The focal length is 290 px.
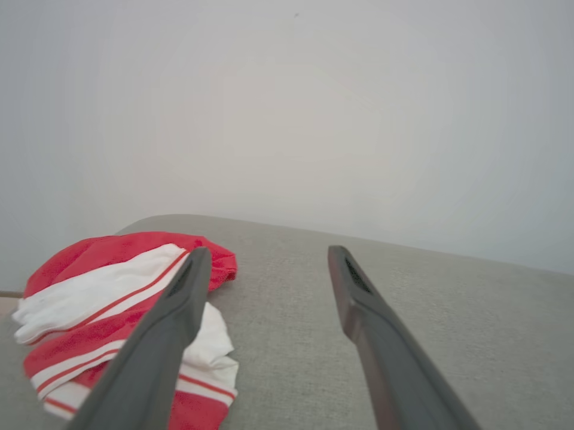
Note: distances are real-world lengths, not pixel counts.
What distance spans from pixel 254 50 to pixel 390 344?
56.5cm

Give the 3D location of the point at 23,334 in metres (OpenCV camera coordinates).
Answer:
(-0.189, 0.087, 0.196)

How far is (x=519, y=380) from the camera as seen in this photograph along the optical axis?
0.25 metres

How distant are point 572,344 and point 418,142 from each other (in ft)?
1.34

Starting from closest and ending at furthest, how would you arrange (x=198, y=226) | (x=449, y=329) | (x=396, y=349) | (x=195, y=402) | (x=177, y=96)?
(x=396, y=349) < (x=195, y=402) < (x=449, y=329) < (x=198, y=226) < (x=177, y=96)

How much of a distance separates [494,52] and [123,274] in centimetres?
67.5

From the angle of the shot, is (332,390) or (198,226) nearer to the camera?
(332,390)

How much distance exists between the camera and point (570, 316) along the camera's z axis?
1.056ft

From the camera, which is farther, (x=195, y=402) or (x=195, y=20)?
(x=195, y=20)

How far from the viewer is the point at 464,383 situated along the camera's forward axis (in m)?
0.24

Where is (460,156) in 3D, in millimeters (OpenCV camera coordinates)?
(351, -118, 599)

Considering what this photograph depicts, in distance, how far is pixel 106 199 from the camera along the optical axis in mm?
662

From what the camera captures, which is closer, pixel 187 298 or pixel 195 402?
pixel 187 298

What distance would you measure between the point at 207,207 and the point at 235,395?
1.614ft

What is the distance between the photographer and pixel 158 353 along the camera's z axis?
0.06 meters

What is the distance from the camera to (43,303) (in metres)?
0.21

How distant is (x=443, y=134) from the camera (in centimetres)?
58.0

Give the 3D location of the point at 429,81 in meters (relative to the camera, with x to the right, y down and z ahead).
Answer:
(0.263, -0.247, 0.538)

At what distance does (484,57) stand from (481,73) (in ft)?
0.09

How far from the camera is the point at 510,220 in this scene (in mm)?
656

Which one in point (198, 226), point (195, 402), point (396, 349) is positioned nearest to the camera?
point (396, 349)

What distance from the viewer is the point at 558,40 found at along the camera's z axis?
504mm

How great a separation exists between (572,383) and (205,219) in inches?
18.62
